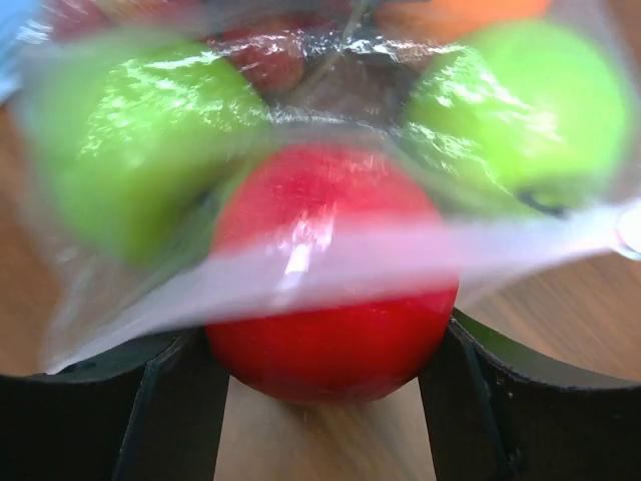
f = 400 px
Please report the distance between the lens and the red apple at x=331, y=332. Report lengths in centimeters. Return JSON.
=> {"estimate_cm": 10}
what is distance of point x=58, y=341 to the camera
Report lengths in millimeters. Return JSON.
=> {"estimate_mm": 186}
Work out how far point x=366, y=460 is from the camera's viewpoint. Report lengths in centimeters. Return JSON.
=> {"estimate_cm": 19}
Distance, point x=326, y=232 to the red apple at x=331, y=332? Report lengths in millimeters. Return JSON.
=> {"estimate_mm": 25}
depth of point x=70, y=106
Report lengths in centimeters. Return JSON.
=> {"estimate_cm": 16}
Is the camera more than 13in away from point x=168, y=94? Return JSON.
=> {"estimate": false}
